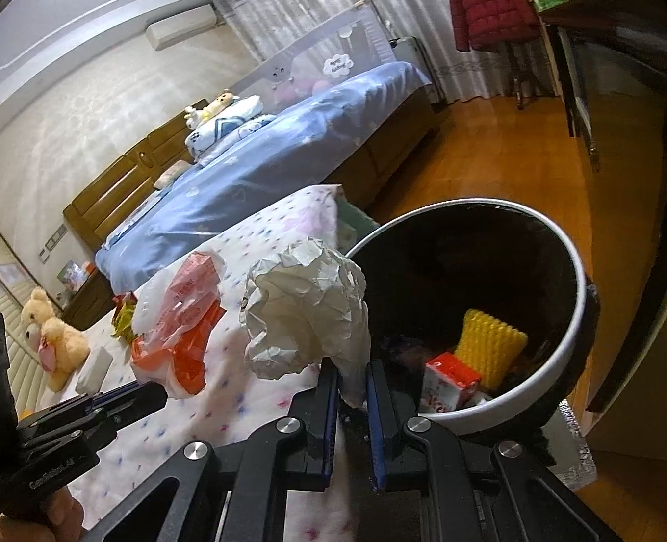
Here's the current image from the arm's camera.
[request] From where this photo was taken, how far away is pixel (394,190)? Reply in plain English.
[reply] It's about 1328 mm away.
[request] Which of pixel (110,395) and pixel (460,115) is at the front, depth-wise? Reply in plain English.
[reply] Pixel (110,395) is closer.
[request] Do you think pixel (231,89) or pixel (527,393) is closer to the camera? Reply in plain English.
[reply] That would be pixel (527,393).
[request] Guess how far pixel (167,296) is from the lens. Reply in plain English.
[reply] About 179 mm.
[request] From where this photo was taken, how far away is pixel (431,200)? Reply in plain English.
[reply] Pixel (431,200) sits about 1135 mm away.
[request] Estimate the true distance between pixel (110,395) and pixel (431,200). Reply in plain English.
[reply] That's roughly 1182 mm.
